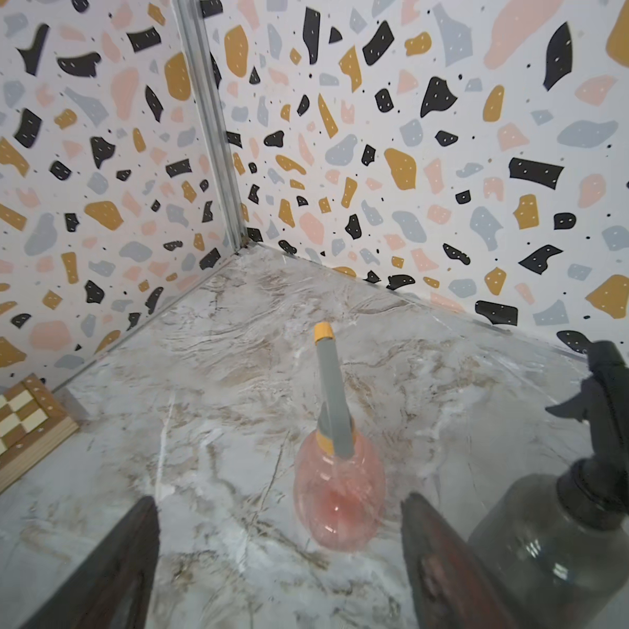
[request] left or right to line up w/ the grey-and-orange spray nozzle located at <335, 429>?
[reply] Right.
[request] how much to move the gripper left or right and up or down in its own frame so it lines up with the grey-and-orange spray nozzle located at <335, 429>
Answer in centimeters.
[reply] Right 3.5 centimeters; down 8.4 centimeters.
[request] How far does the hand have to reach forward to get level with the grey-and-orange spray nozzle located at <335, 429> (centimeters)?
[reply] 11.8 centimeters.
